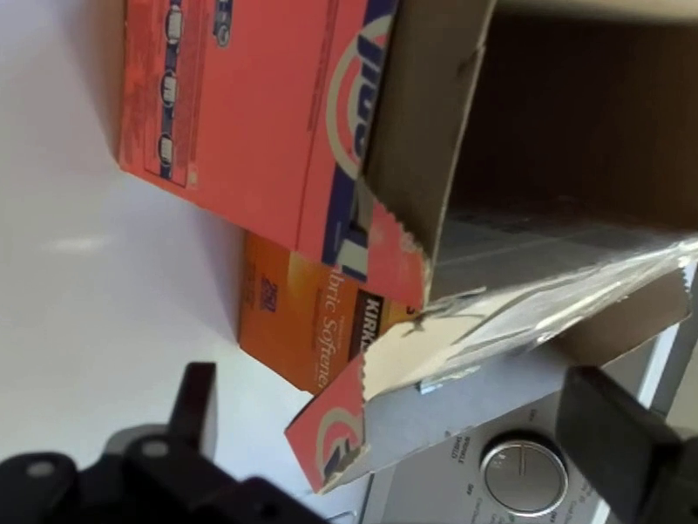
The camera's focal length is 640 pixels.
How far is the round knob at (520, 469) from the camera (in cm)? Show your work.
Physical size ≈ 7.3 cm
Edge pixels: (492, 441), (557, 506)
Size in pixels = √((557 - 492)² + (506 - 441)²) = 92 px
Depth = focal length · physical size / size in pixels = 640 · 7.3 / 92 = 50.8 cm
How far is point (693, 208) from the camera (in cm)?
30.6
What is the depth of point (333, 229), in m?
0.227
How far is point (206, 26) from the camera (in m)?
0.272
